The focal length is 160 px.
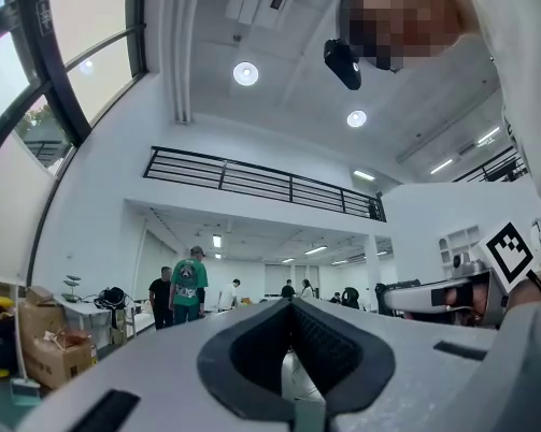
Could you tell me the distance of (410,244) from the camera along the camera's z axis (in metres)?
3.44

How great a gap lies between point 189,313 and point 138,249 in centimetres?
227.2

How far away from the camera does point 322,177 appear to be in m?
4.33

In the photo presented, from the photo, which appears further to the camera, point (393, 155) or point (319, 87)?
point (393, 155)

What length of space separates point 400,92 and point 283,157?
158.51 inches

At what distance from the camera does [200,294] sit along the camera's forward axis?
216.6 cm

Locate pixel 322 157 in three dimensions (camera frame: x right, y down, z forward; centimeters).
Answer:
(156.5, -182.3, 468.3)

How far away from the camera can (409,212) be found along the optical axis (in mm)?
3587

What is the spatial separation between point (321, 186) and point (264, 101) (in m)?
3.00

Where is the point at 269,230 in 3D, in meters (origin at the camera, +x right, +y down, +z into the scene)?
(-0.031, 0.373, 4.154)

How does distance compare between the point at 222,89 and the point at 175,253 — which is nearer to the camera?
the point at 222,89

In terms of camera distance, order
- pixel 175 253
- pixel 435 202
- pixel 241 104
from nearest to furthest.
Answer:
pixel 435 202 < pixel 241 104 < pixel 175 253

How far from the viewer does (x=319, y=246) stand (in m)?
5.16

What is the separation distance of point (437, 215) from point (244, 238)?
205.90 inches

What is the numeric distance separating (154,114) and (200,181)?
68.32 inches

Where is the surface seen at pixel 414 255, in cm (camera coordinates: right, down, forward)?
(378.2, 103.4, 327.4)

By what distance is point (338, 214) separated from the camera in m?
3.67

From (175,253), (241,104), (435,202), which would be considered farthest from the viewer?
(175,253)

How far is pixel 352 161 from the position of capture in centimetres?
492.6

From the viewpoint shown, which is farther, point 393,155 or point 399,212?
point 393,155

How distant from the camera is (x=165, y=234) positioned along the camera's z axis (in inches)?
185.37

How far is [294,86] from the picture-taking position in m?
3.75

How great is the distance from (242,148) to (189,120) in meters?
1.60
